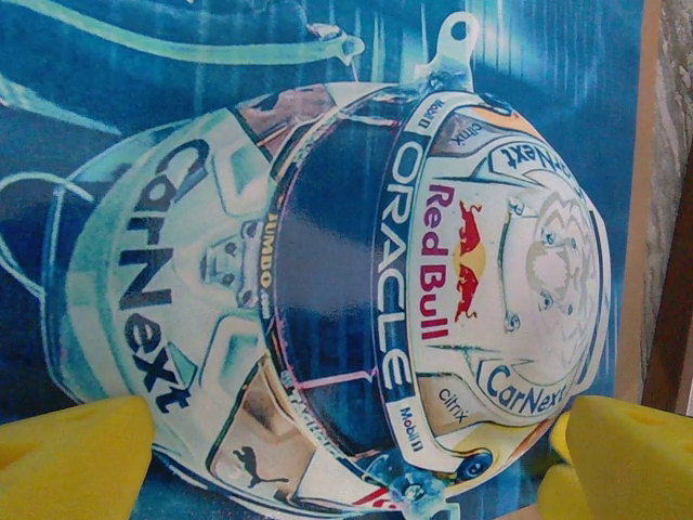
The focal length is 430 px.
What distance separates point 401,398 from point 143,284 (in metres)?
0.08

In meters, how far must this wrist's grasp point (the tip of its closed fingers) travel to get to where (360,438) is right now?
0.04

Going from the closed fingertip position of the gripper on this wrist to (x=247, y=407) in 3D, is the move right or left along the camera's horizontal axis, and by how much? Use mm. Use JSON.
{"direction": "left", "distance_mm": 28}

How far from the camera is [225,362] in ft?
0.34

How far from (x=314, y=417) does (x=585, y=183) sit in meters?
0.15

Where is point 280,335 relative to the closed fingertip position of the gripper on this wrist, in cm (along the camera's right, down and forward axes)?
(-2.0, -1.6, 1.7)

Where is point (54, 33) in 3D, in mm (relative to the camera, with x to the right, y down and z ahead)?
(-59, -45, 83)

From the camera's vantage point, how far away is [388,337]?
12.8cm

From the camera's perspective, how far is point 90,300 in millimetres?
87

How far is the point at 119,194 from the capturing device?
9.0cm

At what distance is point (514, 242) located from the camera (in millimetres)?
157

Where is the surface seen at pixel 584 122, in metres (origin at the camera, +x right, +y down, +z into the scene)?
(0.099, -0.059, 0.180)

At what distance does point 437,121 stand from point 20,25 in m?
0.11

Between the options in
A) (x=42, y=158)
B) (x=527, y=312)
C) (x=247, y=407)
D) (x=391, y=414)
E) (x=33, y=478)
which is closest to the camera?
(x=33, y=478)

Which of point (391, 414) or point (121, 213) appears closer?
point (121, 213)

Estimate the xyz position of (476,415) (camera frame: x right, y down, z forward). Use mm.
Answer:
(44, 55, 150)

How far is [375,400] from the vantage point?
12.6 cm

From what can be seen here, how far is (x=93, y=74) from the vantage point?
0.09m

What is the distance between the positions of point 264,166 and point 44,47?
1.91 inches

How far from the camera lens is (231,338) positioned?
104 millimetres

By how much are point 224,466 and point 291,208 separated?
0.217 ft

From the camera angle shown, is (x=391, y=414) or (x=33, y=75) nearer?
(x=33, y=75)

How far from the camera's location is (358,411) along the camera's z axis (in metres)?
0.12

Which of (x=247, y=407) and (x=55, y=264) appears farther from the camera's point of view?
(x=247, y=407)

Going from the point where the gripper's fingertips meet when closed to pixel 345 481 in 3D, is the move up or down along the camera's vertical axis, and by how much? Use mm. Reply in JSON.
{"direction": "down", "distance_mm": 29}

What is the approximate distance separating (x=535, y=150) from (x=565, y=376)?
0.313ft

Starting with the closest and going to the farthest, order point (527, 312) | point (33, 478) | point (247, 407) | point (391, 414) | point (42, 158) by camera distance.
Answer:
point (33, 478)
point (42, 158)
point (247, 407)
point (391, 414)
point (527, 312)
